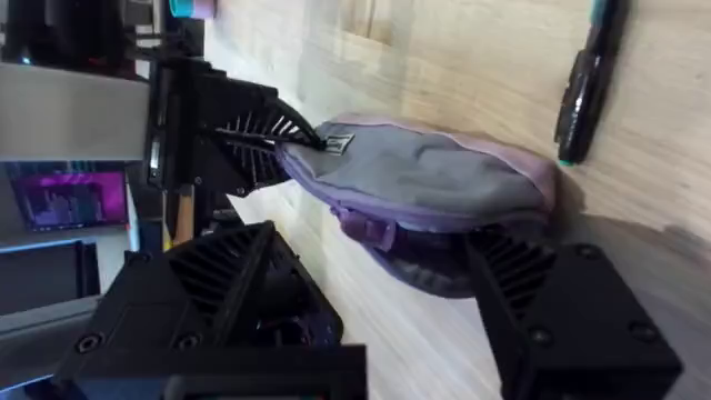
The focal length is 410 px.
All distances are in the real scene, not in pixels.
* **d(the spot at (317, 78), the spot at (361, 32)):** 0.094 metres
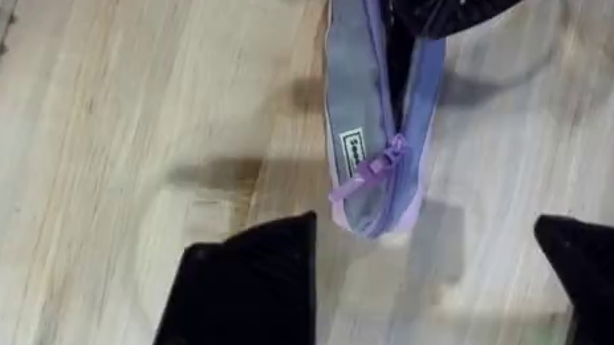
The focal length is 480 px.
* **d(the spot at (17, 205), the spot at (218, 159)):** 0.163 metres
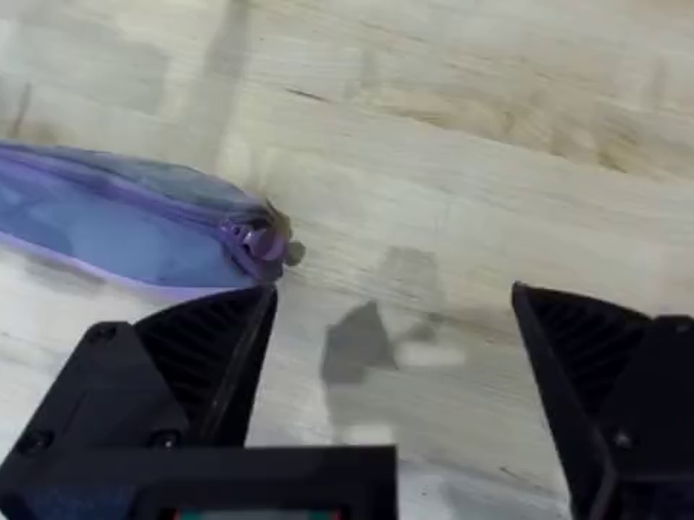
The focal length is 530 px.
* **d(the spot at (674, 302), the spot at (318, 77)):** 0.296 metres
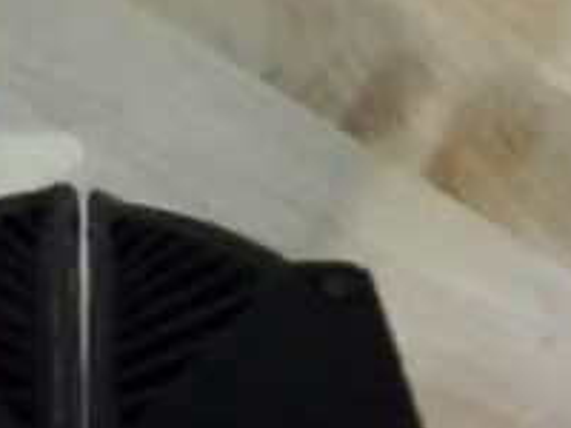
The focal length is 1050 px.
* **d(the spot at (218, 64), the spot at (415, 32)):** 0.057 metres
